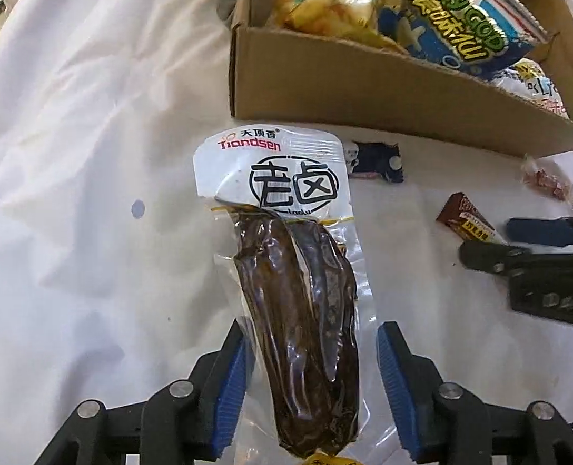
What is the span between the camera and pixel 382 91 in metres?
0.15

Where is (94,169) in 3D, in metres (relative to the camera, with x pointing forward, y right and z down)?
(0.169, -0.117, -0.039)

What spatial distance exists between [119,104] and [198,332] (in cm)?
15.6

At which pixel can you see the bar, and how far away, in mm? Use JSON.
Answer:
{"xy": [466, 219], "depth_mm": 196}

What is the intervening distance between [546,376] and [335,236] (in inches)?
8.19

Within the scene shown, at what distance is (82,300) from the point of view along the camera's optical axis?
0.15 metres

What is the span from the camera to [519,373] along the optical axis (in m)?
0.17

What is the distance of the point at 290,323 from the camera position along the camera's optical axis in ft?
0.35

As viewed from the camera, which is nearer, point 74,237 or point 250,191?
point 250,191

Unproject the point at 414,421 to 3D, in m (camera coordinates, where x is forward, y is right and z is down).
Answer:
(0.064, 0.030, 0.045)

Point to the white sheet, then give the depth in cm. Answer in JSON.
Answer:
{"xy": [76, 171], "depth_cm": 16.6}

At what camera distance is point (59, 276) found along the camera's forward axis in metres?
0.15

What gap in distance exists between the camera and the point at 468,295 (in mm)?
181

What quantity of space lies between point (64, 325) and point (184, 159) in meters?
0.12

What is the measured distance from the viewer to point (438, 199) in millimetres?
200

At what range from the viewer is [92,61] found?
19.6 centimetres

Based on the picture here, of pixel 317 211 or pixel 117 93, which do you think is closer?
pixel 317 211

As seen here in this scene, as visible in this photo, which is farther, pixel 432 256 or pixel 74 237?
pixel 432 256

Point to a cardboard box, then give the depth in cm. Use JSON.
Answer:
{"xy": [366, 87], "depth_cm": 15.0}

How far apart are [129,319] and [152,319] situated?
0.52 inches
